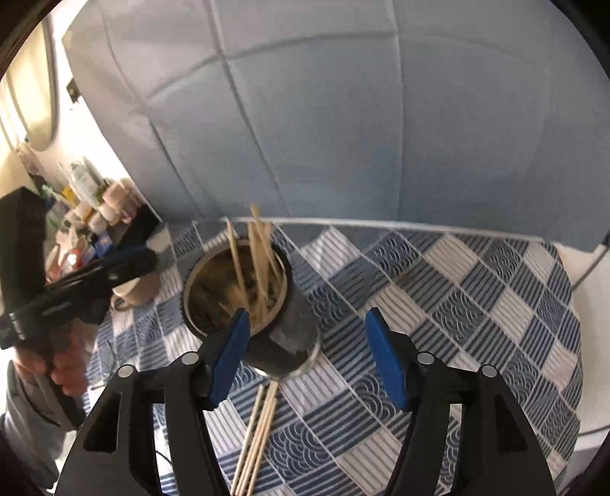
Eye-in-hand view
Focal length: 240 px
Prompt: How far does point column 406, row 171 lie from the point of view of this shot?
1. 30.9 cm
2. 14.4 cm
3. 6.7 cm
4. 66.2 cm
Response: 1.

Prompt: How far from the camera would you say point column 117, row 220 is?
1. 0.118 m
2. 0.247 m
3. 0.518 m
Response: 3.

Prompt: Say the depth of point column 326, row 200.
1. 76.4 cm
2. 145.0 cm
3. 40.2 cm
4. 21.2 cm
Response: 3.

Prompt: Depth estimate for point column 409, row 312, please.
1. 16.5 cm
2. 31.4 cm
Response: 2.

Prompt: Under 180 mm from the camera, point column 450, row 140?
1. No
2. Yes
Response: 1.

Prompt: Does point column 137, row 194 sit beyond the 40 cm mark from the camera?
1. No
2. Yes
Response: 2.

